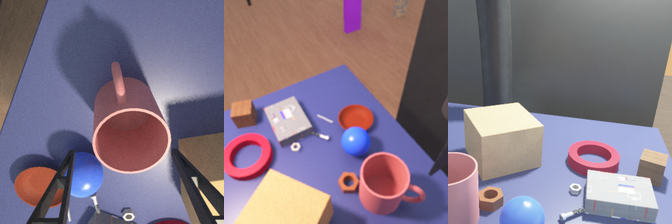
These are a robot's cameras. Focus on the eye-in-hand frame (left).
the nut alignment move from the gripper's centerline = right by 1.6 in and down by 11.0 in
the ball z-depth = 13.6 in
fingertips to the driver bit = 13.8 in
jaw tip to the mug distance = 8.6 in
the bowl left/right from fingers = left by 4.8 in
